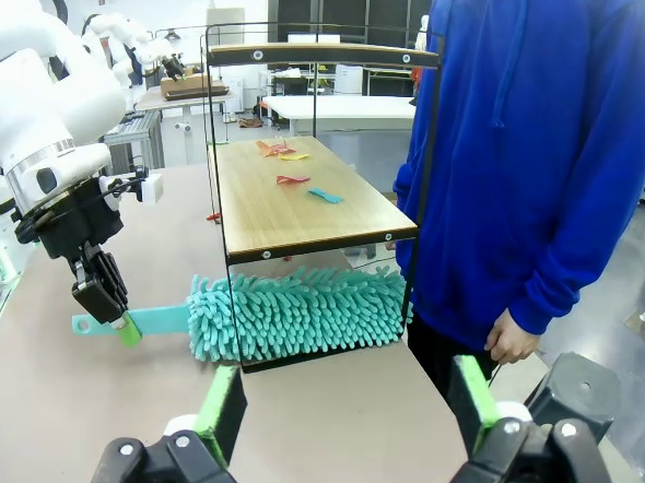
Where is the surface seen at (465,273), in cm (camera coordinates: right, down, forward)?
(20.5, 4.5, 53.9)

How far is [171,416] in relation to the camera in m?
0.372

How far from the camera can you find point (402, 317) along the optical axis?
0.482 meters

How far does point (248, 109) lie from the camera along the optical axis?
638.0 centimetres

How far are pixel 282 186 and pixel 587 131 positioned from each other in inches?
15.18

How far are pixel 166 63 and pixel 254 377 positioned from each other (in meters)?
2.253

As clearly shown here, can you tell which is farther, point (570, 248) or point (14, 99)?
point (570, 248)

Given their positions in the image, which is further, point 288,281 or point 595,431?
point 595,431

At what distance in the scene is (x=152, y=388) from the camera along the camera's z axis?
40.5 cm

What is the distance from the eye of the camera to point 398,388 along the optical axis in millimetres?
420

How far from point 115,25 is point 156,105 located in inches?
22.43

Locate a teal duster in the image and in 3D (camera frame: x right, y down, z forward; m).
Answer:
[296,311], at (-0.030, 0.081, 0.449)

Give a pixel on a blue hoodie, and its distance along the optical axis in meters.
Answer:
(526, 150), 0.413 meters

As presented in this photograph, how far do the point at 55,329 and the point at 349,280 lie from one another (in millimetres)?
433

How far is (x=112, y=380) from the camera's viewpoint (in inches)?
16.03

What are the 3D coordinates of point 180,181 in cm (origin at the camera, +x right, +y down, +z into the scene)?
(-36.7, -15.6, 96.9)

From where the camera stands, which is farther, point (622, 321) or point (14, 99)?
point (622, 321)

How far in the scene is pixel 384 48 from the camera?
0.309 meters

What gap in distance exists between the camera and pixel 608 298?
6.159 ft
